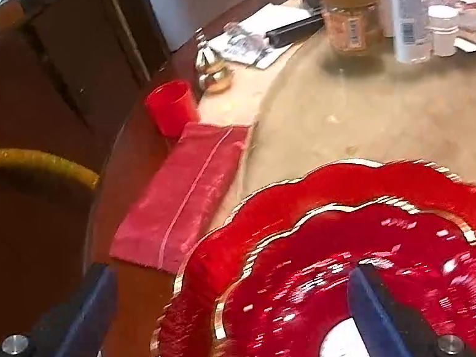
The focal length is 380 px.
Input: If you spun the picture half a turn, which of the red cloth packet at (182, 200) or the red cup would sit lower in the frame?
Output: the red cup
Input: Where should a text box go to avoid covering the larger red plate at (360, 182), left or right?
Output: left
